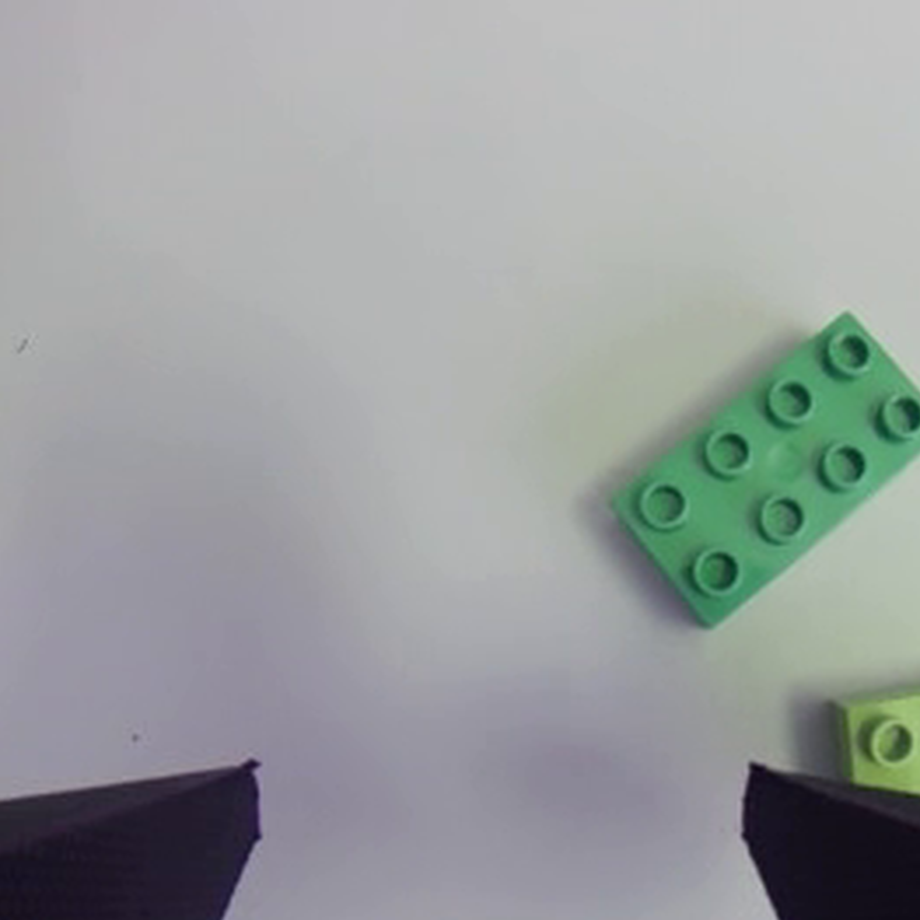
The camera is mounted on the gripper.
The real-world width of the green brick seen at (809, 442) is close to 3.0 centimetres.
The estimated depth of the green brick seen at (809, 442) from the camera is 14.3 centimetres.
